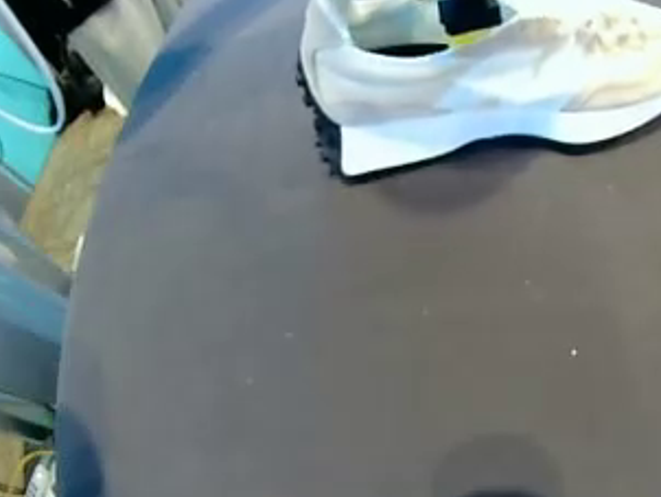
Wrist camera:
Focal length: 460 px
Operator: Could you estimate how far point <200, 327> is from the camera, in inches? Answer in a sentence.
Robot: The estimated depth of point <200, 327> from the camera is 12.2 inches.
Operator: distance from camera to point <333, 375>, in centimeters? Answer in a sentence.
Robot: In camera coordinates, point <333, 375> has a depth of 25.9 centimeters.
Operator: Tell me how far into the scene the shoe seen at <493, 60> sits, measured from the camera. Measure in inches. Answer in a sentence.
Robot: The z-distance from the camera to the shoe seen at <493, 60> is 9.1 inches.
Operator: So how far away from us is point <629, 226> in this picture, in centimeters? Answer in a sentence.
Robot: In this image, the depth of point <629, 226> is roughly 23.9 centimeters.
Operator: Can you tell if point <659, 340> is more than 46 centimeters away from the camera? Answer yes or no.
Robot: no
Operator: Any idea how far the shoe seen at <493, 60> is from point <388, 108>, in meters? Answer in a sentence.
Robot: Point <388, 108> lies at a distance from the shoe seen at <493, 60> of about 0.066 meters.
